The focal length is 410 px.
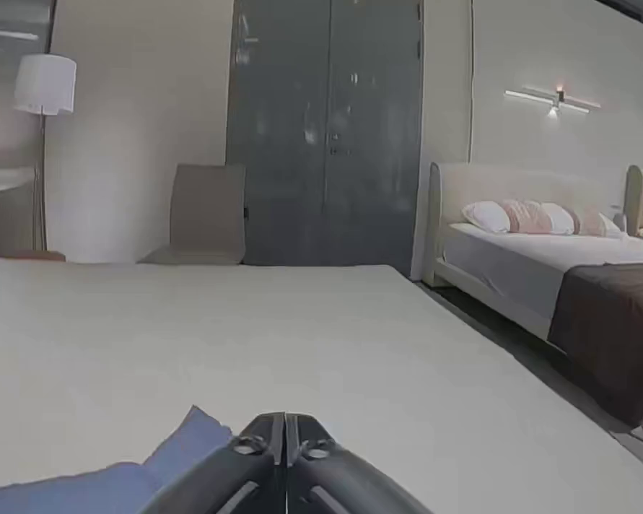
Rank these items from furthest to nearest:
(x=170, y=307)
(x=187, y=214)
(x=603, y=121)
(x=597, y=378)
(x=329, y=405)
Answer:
(x=603, y=121) → (x=187, y=214) → (x=597, y=378) → (x=170, y=307) → (x=329, y=405)

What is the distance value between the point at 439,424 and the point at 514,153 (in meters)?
3.204

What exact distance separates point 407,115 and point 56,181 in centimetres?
266.8

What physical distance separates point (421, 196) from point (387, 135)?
0.545 metres

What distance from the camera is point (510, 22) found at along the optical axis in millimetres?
2923

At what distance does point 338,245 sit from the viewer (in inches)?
122.32

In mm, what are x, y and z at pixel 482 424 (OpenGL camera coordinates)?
(238, -247, -546)

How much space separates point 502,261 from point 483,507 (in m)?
2.026

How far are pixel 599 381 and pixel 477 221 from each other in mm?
1553

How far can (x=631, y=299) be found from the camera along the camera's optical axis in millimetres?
1279

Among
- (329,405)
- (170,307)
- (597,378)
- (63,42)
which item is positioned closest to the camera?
(329,405)

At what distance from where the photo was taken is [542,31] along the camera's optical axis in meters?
2.986

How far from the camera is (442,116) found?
9.888ft

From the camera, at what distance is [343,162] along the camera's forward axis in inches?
116.82

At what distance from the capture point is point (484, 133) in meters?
3.092

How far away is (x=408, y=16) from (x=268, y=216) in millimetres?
1913

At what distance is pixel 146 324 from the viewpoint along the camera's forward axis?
0.827 meters

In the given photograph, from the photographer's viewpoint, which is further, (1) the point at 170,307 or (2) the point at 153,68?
(2) the point at 153,68

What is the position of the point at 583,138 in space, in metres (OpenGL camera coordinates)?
(2.480, 1.073, -3.264)

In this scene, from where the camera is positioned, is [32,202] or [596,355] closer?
[596,355]

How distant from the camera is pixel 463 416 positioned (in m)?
0.570

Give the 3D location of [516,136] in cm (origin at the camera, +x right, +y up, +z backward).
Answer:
(166.5, 100.4, -314.3)
